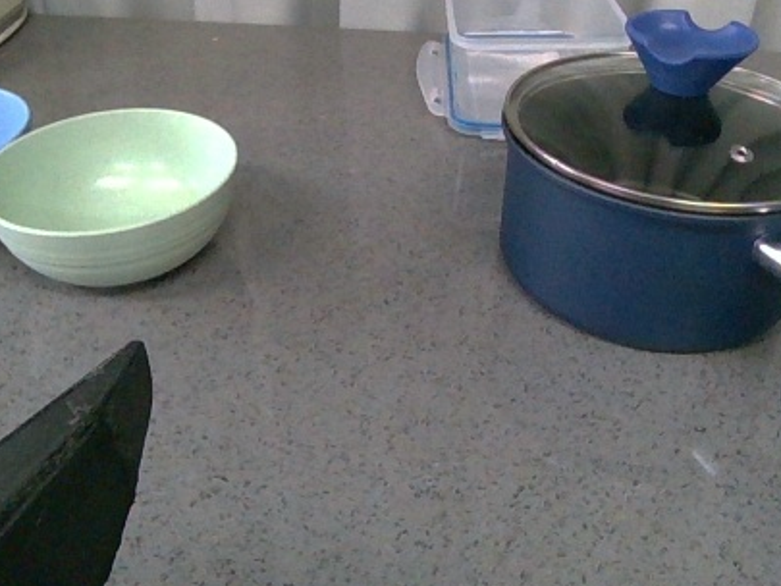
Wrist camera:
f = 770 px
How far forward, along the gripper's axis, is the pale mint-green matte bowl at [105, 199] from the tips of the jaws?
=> 32.4 cm.
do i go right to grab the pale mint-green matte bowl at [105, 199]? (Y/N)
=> N.
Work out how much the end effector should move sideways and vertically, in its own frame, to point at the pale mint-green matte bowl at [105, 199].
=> 18.3 cm to the left / 16.8 cm down.
